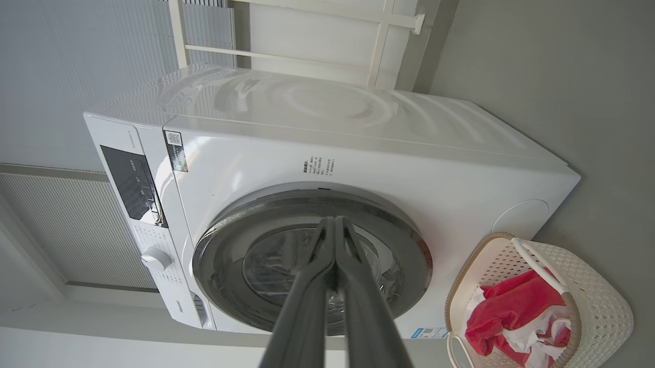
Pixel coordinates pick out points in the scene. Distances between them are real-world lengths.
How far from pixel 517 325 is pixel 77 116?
206.7cm

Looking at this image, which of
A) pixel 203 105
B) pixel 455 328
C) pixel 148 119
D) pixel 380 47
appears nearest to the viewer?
pixel 148 119

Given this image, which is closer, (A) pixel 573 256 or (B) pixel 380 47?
(A) pixel 573 256

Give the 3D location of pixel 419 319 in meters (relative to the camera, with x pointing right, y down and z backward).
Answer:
(0.264, 0.317, -0.689)

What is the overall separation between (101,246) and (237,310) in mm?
1948

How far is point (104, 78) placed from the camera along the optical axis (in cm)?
124.2

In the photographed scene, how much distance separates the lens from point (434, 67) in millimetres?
1059

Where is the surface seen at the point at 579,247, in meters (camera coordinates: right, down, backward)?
(0.473, 0.078, -0.442)

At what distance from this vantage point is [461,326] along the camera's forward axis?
1.918 ft

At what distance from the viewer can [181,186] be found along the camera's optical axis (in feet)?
1.429

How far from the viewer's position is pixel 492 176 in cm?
42.5

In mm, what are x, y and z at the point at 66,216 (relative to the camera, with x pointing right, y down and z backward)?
(-1802, 77, -1696)

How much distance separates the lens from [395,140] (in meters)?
0.441

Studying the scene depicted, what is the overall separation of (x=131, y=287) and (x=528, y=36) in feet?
9.461

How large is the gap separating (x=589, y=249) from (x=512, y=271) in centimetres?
13.9

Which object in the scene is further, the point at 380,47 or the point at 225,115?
the point at 380,47

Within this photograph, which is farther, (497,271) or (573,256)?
(497,271)

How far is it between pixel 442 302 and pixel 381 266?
25.5 centimetres

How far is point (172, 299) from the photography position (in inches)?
25.41

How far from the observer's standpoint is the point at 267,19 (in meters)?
1.147

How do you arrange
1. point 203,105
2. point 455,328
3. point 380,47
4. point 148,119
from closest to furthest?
point 148,119, point 203,105, point 455,328, point 380,47

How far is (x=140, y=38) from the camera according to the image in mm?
1142

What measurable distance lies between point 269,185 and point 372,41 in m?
1.113
